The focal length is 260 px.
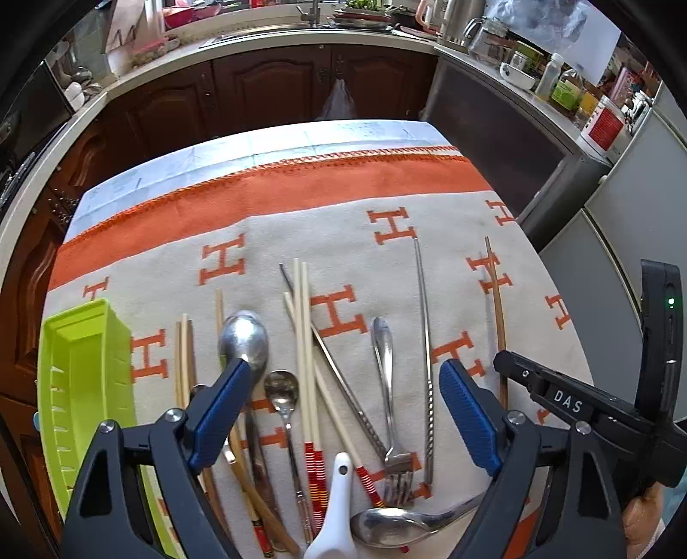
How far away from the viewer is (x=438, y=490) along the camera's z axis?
0.534 ft

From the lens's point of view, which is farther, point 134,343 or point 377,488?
point 134,343

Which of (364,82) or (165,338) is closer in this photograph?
(165,338)

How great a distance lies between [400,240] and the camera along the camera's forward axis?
0.874 feet

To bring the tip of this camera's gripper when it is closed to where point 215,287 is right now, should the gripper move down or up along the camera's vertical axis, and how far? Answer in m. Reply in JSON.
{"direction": "up", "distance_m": 0.039}

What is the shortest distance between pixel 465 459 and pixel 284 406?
161 mm

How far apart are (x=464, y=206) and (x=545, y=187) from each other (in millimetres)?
382

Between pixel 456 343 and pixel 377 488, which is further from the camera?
pixel 456 343

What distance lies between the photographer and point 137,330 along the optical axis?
197 mm

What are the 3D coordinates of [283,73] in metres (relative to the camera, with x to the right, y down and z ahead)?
(-0.178, -0.660, 0.580)

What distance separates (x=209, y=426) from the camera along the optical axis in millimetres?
71

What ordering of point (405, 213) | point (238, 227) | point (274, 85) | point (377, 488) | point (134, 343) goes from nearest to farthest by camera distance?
point (377, 488) → point (134, 343) → point (238, 227) → point (405, 213) → point (274, 85)

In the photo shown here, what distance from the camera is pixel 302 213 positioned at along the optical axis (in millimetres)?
269

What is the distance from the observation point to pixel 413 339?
0.22m

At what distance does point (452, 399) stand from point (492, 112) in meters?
0.78

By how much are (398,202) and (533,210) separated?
19.10 inches

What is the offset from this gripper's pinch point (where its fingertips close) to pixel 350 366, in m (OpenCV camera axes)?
(0.007, 0.025, 0.076)

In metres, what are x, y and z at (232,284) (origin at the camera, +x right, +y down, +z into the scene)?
(-0.100, -0.006, 0.227)

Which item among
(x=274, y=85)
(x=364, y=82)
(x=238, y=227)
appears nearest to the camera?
(x=238, y=227)

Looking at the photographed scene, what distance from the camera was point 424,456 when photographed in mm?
177

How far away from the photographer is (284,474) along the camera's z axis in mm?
163

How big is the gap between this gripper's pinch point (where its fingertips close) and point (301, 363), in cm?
8.1

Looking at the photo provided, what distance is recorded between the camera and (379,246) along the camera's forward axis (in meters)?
0.26

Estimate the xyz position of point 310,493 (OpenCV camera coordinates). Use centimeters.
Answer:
(-2.4, 15.4, 15.7)

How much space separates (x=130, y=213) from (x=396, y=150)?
0.38 meters

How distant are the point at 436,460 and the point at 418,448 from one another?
21 millimetres

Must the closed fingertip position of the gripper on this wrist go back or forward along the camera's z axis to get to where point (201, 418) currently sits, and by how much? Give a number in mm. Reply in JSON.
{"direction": "back", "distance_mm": 61}
